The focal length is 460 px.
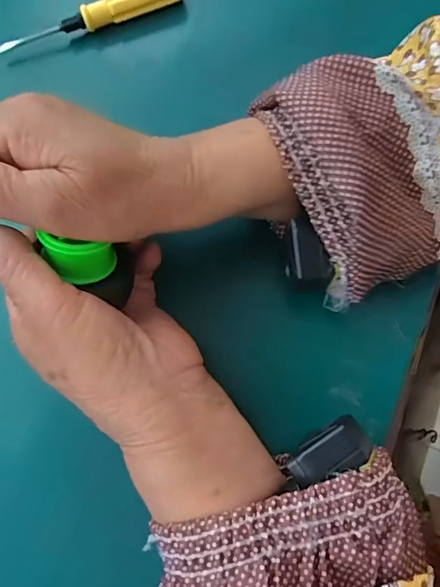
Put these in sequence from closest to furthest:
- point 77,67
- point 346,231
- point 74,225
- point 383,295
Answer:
point 74,225, point 346,231, point 383,295, point 77,67

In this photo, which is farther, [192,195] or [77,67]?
[77,67]

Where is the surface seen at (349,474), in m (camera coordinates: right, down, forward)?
(0.051, 0.071, 0.175)

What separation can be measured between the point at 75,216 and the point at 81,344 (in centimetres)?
5.1

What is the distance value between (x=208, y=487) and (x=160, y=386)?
0.146 ft

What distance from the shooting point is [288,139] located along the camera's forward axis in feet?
0.684

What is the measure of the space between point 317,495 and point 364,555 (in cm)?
2.6

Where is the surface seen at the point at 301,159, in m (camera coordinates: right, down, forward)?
(0.037, -0.060, 0.208)

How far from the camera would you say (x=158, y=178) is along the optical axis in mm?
195

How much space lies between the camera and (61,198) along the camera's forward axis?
0.182m

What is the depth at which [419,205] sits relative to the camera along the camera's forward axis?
22.6 centimetres

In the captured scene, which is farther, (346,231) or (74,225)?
(346,231)

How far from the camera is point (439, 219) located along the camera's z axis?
22.9 centimetres

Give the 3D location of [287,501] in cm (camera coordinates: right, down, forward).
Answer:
(2.7, 8.1, 17.5)

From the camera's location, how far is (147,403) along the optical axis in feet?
0.603

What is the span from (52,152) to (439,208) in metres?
0.179

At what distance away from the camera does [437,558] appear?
238mm

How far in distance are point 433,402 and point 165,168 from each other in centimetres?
20.1

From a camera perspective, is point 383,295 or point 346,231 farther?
point 383,295

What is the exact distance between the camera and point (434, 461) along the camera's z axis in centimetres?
25.2

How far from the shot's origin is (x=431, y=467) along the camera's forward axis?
0.252m

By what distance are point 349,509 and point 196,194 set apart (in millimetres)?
142

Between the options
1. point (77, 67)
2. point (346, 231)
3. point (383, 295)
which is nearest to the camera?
point (346, 231)
